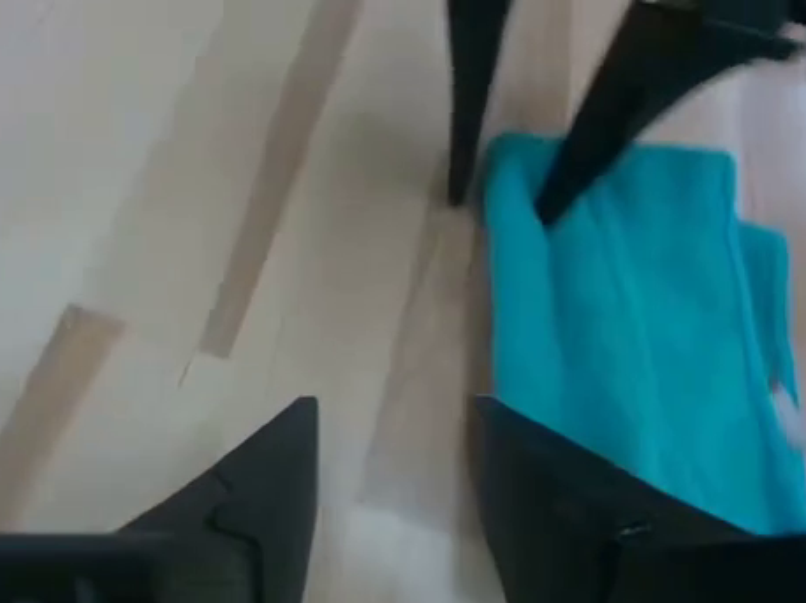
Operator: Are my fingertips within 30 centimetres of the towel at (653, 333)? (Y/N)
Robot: Y.
